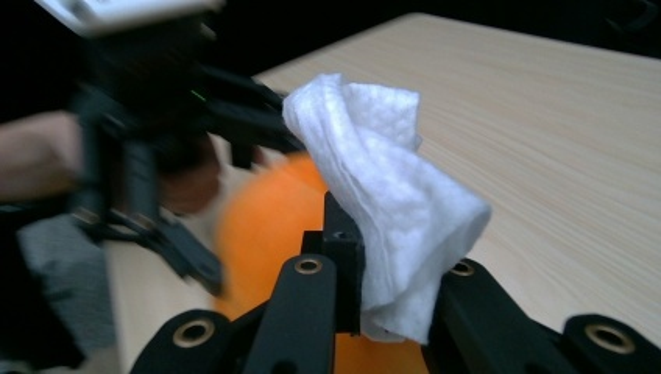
From the camera, the point at (60,153) is more distant than the point at (402,309) by 17.0cm.
By my estimate, the point at (526,234) is 24.3cm from the camera.
In this image, the depth of the point at (487,281) is roughly 6.8cm.
The segment joining the point at (169,351) and the point at (485,298) has a length of 5.5cm.
Of the point at (169,351) and the point at (335,184), the more distant from the viewpoint is the point at (335,184).
